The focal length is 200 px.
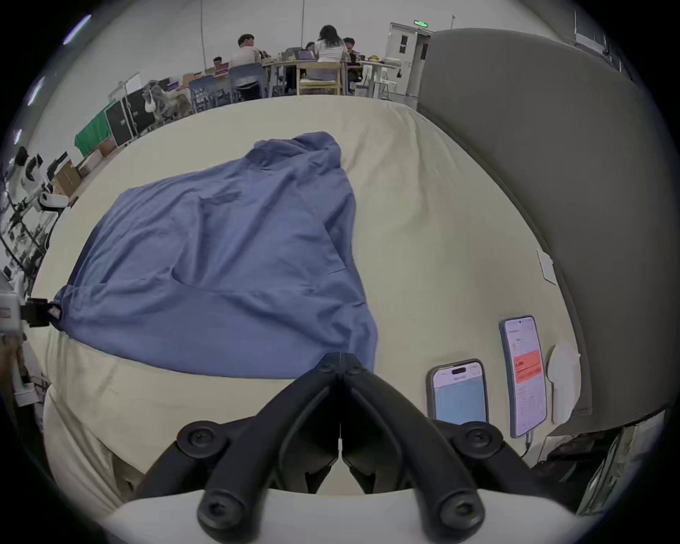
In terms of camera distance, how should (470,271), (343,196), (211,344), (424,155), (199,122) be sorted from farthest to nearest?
1. (199,122)
2. (424,155)
3. (343,196)
4. (470,271)
5. (211,344)

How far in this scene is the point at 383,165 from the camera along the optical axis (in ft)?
1.231

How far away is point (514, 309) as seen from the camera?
0.221 metres

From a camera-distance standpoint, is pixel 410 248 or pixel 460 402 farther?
pixel 410 248

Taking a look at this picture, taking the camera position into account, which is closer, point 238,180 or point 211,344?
point 211,344

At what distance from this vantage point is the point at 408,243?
0.268 metres

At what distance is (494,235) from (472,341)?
22.2cm

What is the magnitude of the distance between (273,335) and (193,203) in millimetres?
293

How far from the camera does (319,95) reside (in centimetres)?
83.7

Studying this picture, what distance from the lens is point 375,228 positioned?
0.278 m

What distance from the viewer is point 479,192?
0.370 m

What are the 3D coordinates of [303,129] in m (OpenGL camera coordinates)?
(-0.104, 0.407, -0.475)

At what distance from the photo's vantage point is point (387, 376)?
17.7 cm

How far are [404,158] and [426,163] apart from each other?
56mm

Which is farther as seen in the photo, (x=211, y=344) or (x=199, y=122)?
(x=199, y=122)

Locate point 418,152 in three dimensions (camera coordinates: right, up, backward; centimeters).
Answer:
(20.2, 30.5, -43.2)

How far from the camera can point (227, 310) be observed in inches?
7.94

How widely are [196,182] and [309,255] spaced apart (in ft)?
1.069

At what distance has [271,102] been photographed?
71.8 centimetres

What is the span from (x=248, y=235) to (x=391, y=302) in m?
0.202

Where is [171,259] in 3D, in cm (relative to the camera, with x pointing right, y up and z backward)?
(-24.7, 1.8, -22.8)

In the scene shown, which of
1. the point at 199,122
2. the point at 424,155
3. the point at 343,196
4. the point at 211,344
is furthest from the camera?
the point at 199,122

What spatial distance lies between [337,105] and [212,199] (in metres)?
0.725
